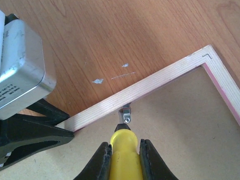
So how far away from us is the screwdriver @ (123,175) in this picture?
That's 6.1 centimetres.
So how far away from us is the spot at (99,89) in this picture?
That's 19.6 centimetres.
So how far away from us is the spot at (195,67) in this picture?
That's 17.6 centimetres.
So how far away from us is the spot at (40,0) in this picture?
That's 22.1 centimetres.
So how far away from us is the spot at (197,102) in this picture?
That's 18.1 centimetres.
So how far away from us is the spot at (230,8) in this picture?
That's 19.2 centimetres.
